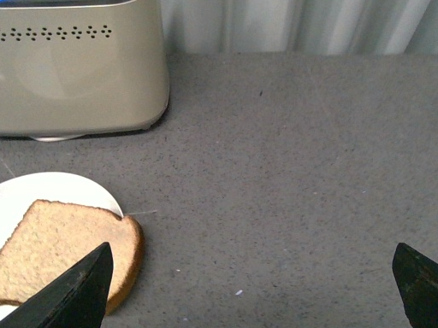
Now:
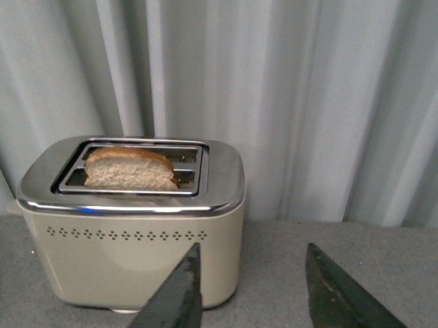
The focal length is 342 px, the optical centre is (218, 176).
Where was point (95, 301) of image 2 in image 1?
[13, 129]
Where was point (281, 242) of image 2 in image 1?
[219, 71]
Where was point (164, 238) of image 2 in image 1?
[64, 38]
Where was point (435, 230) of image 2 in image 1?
[379, 56]
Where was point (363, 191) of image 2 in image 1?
[308, 16]
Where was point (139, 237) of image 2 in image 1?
[34, 37]
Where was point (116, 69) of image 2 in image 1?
out of view
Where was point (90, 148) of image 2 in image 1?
out of view
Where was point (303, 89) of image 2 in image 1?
out of view
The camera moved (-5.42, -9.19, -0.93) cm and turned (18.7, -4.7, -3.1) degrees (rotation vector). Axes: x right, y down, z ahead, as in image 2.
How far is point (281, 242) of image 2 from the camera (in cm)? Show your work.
Same point in image 1: (219, 71)
Lens distortion: small
With the camera's turn undone = (219, 71) rotated by (-18.7, 4.7, 3.1) degrees = (249, 187)
Disparity in y = 187 - 242 = -55 px
Pixels from centre = 187 - 176 = 11 px
Depth = (focal length * move down - pixels from centre * move ahead) / disparity = (342 * (-9.19) - 11 * (-0.93)) / (-55) = (-3142.98 - (-10.23)) / (-55) = -3132.75 / (-55) = 57.0 cm
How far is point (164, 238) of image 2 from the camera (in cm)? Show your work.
Same point in image 1: (64, 38)
Lens distortion: small
With the camera's turn undone = (64, 38) rotated by (-18.7, 4.7, 3.1) degrees = (110, 152)
Disparity in y = 152 - 238 = -86 px
Pixels from centre = 152 - 176 = -24 px
Depth = (focal length * move down - pixels from centre * move ahead) / disparity = (342 * (-9.19) - (-24) * (-0.93)) / (-86) = (-3142.98 - 22.32) / (-86) = -3165.3 / (-86) = 36.8 cm
